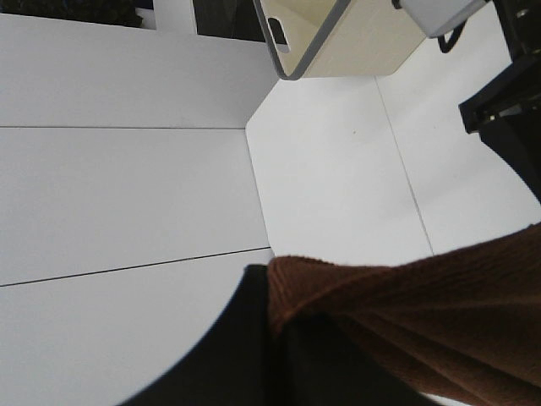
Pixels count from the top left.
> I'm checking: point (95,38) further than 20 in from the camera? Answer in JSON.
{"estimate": true}
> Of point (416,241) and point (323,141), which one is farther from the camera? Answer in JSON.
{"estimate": "point (323,141)"}
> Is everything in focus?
No, the dark shape at the bottom is blurry.
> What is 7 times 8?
7 times 8 is 56.
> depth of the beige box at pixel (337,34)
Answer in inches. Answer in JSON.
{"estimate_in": 22}
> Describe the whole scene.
The view is tilted and shows plain white or light grey panels separated by thin dark seams. A beige box-like object with a grey rim is at the top, with black and grey hardware to its right. Brown fabric and a blurry dark shape fill the lower part of the picture.
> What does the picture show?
It shows a tilted close view of pale panels, with a beige box-like object at the top and brown fabric at the lower right.
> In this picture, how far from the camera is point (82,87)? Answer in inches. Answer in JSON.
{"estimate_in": 45}
